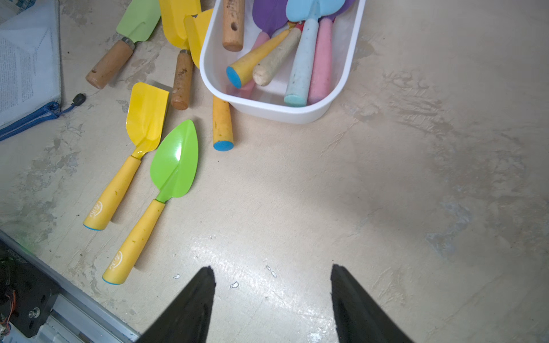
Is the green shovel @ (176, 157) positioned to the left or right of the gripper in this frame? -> Left.
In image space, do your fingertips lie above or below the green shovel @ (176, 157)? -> Below.
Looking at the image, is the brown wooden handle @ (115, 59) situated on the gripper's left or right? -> Left.
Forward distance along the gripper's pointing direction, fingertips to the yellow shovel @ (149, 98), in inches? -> ~9.3 inches.
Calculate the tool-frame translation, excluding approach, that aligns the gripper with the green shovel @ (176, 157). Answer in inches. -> 5.4 inches left, then 0.8 inches down.
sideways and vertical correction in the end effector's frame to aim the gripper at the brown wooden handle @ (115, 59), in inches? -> 9.8 inches left, then 3.9 inches up.
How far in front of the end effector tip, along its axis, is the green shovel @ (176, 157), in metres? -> ~0.189 metres.
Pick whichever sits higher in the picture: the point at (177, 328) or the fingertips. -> The fingertips.
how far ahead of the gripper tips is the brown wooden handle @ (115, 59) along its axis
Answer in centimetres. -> ~28.1 centimetres.
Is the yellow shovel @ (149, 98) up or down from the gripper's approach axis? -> Up.
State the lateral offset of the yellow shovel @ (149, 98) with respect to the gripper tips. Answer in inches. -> 7.2 inches left.
